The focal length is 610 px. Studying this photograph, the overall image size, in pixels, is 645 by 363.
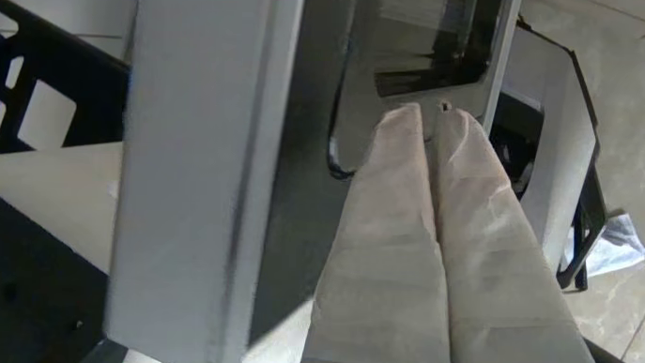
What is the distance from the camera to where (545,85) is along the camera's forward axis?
2.816ft

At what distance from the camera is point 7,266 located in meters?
0.252

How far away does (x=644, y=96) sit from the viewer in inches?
38.12

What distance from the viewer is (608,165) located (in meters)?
1.016

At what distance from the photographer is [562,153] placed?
861 mm
